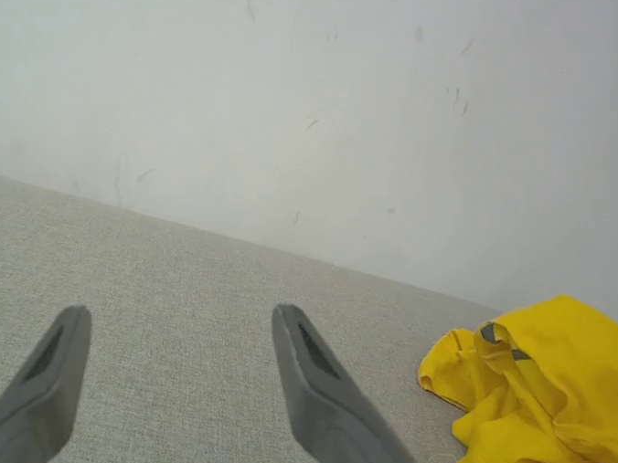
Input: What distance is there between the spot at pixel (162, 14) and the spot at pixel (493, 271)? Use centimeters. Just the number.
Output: 59.3
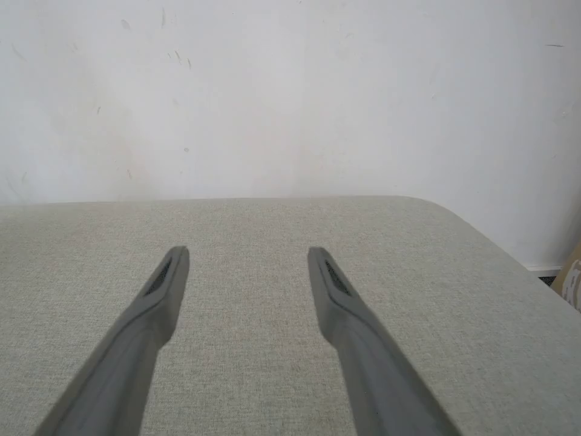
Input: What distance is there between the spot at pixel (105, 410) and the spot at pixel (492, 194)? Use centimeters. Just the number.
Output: 79.6
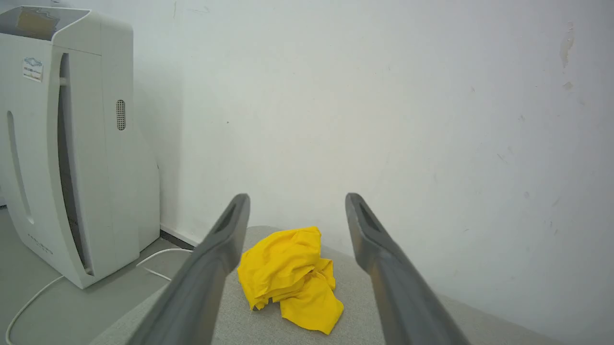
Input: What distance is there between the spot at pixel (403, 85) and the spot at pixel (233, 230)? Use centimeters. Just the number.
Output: 60.3
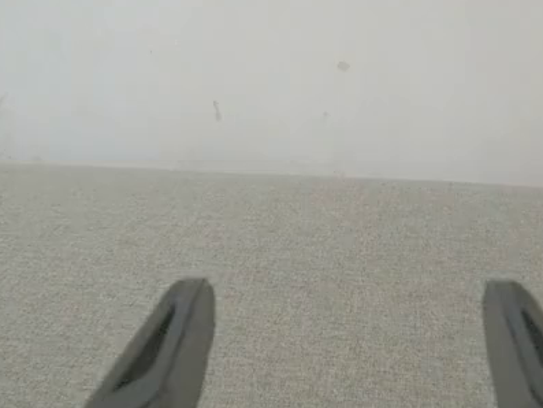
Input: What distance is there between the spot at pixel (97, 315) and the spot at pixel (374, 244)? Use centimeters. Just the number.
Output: 15.7
